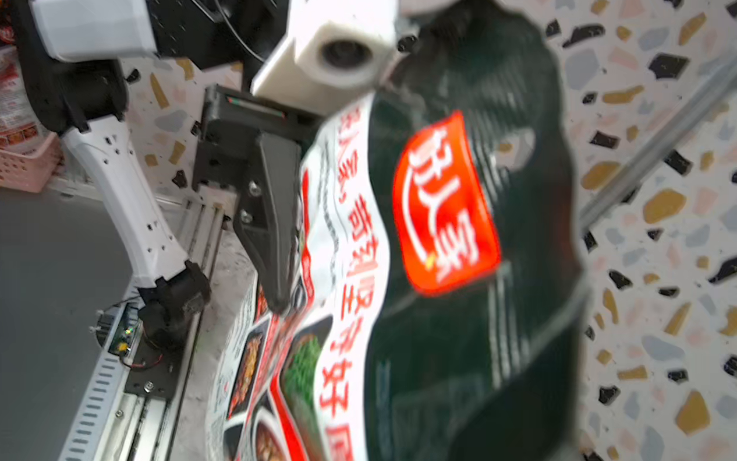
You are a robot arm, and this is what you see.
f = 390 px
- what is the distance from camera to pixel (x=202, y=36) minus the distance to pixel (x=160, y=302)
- About -210mm
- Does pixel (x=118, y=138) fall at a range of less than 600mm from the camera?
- Yes
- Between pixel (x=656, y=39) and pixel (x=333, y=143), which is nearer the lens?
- Pixel (x=333, y=143)
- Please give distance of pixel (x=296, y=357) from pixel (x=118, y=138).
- About 425mm
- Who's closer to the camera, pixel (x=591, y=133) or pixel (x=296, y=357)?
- Pixel (x=296, y=357)
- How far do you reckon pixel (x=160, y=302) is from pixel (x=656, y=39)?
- About 815mm
